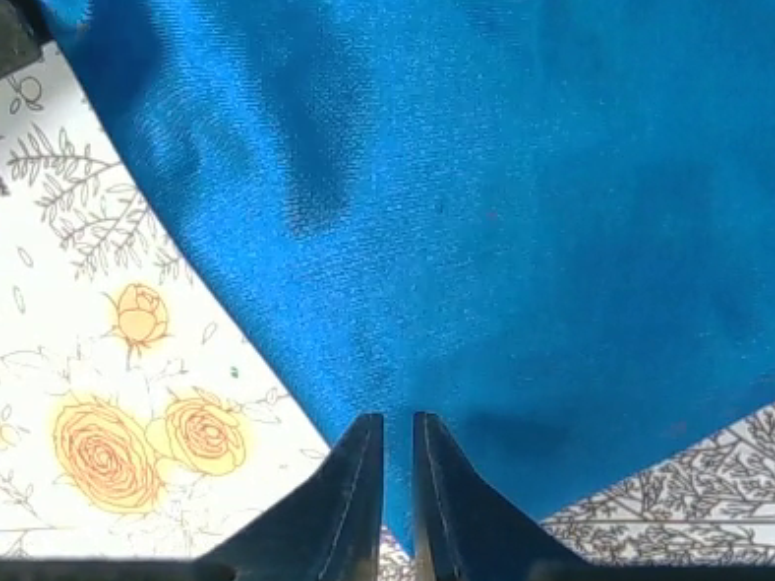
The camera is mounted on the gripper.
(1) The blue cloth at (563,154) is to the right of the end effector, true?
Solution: yep
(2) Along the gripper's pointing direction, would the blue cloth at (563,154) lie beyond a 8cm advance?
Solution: nope
